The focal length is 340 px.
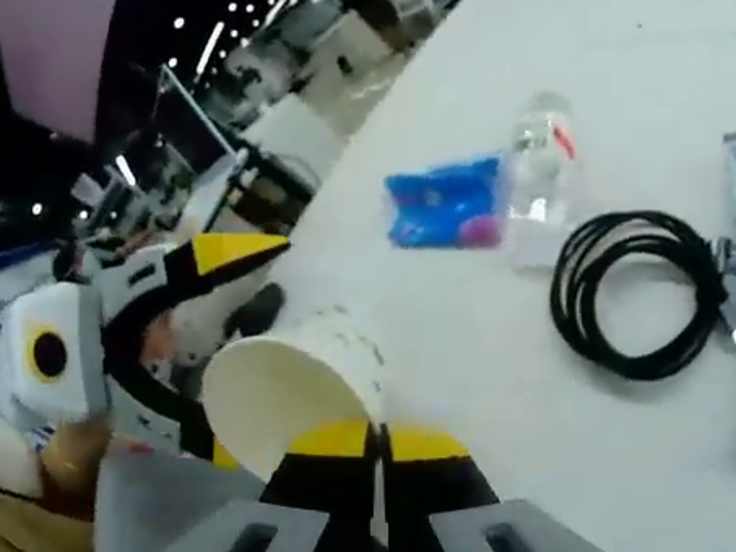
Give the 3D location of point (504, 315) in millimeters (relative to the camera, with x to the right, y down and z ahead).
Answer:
(96, 28, 228)

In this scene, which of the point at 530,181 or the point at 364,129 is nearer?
the point at 530,181

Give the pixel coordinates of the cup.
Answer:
(288, 393)

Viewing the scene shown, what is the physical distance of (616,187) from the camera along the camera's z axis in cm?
20.2

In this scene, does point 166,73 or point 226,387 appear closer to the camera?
point 226,387

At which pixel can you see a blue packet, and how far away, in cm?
(447,203), 31.1 cm

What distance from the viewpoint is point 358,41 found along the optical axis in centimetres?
366.5

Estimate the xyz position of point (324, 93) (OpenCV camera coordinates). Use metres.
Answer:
(-0.651, -2.660, 4.487)

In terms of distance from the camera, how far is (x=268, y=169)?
819 millimetres

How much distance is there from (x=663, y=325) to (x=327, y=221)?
44.7 cm

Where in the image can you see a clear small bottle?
[540,181]

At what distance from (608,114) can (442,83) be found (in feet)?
1.077

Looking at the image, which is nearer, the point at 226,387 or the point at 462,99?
the point at 226,387

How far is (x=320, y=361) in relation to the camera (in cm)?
10.9

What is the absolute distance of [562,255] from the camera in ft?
0.589

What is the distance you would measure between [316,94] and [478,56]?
479.6 cm

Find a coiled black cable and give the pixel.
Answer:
(645, 293)

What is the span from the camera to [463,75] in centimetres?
45.9

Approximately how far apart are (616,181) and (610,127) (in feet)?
0.218

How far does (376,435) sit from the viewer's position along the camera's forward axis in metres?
0.106

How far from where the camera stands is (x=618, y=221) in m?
0.180
